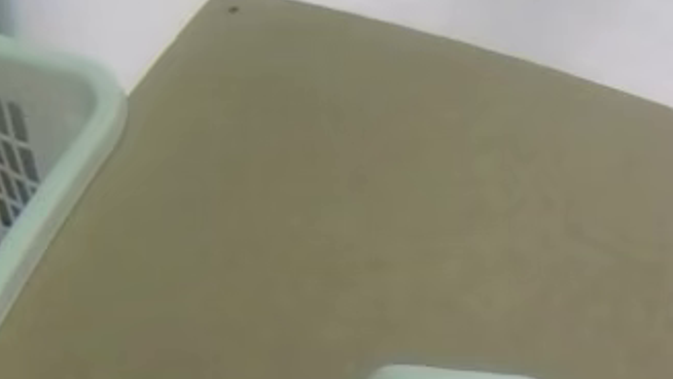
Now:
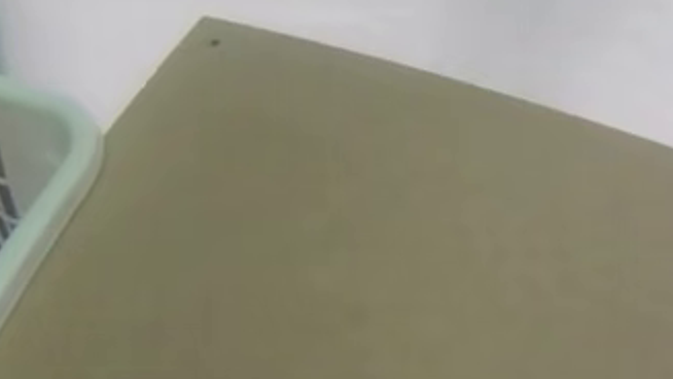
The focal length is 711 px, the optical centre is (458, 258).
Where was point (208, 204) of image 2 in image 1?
[230, 159]
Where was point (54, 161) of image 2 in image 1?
[78, 123]
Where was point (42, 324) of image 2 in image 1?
[70, 272]
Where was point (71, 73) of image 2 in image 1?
[89, 36]
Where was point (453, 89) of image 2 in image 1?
[463, 54]
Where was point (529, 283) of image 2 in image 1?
[538, 232]
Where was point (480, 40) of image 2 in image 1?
[488, 11]
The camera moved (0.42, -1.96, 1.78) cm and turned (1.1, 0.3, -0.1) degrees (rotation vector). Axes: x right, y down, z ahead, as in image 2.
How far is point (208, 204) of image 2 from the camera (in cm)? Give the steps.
Same point in image 1: (230, 159)
Lens distortion: too large to triangulate
Depth ≈ 36.7 cm
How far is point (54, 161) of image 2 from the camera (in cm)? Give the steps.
Same point in image 1: (78, 123)
Lens distortion: too large to triangulate
Depth ≈ 39.1 cm
